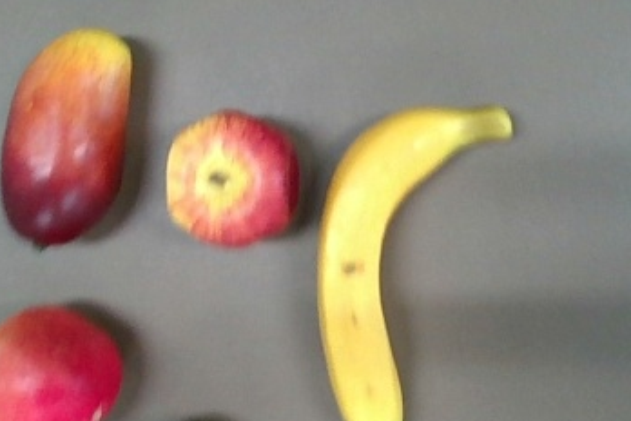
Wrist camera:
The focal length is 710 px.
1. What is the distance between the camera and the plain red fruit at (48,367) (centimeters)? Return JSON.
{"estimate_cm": 36.5}
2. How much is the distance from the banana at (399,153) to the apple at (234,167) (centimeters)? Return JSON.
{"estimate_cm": 8.4}
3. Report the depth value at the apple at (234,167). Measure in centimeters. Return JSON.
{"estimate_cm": 34.0}
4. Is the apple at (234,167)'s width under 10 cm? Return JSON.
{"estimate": true}
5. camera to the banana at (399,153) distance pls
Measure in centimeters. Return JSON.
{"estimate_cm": 35.4}
